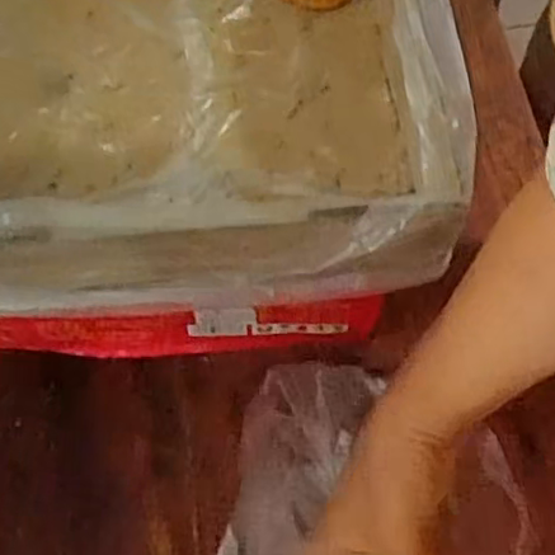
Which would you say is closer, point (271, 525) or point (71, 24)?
point (271, 525)

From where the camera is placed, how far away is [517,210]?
388 mm

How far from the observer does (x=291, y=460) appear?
492 millimetres

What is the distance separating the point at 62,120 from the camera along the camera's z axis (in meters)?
0.518

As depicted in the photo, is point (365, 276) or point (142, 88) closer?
point (365, 276)

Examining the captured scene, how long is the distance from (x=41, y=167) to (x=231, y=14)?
0.182m

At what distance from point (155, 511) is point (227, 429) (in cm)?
6.5

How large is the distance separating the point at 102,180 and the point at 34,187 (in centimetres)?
4.0

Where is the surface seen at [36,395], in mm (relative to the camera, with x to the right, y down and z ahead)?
(-157, 76, 532)

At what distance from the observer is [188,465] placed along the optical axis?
0.509 meters

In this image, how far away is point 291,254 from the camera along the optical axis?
0.422m

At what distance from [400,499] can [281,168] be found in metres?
0.221

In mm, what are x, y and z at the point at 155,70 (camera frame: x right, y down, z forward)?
(-84, -143, 540)

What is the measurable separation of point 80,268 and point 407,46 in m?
0.225

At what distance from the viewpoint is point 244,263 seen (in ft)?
1.390

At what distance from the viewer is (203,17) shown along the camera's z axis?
1.837 ft

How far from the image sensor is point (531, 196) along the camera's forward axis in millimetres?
384

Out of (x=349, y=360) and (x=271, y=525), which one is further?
(x=349, y=360)

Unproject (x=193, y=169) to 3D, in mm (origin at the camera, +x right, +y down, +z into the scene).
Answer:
(-54, -70, 510)

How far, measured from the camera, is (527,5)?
1442 millimetres

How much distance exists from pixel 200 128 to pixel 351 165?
0.345 feet
